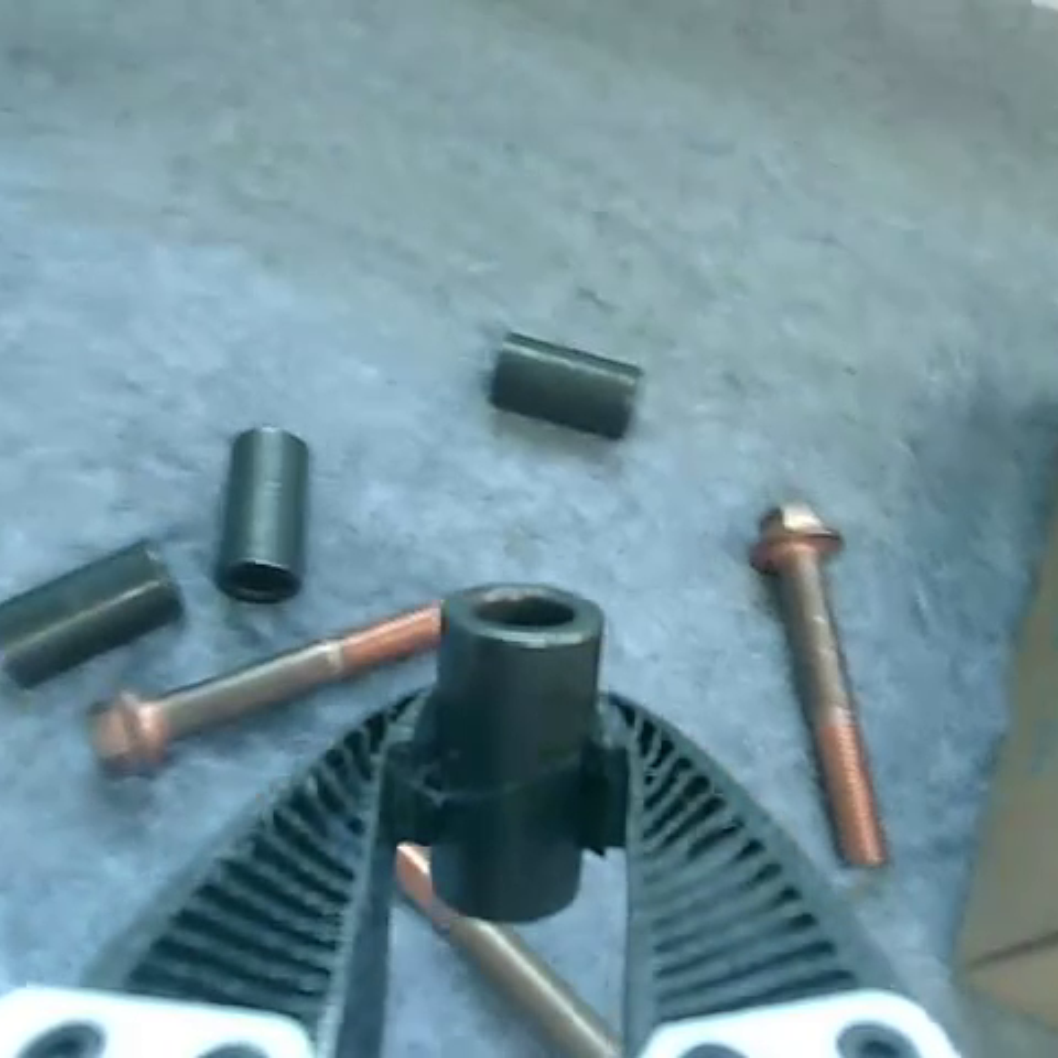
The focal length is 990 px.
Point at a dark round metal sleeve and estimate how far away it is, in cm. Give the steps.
Position in the image: (265, 490)
Endpoints: (257, 601), (270, 428)
Apparent span = √((270 − 257)² + (601 − 428)²) = 173 px
True span ≈ 3.8 cm
Depth = focal length × true span ÷ apparent span = 990 × 3.8 ÷ 173 = 21.7 cm
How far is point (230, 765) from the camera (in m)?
0.20
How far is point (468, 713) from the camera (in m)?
0.11
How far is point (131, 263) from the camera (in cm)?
26.1
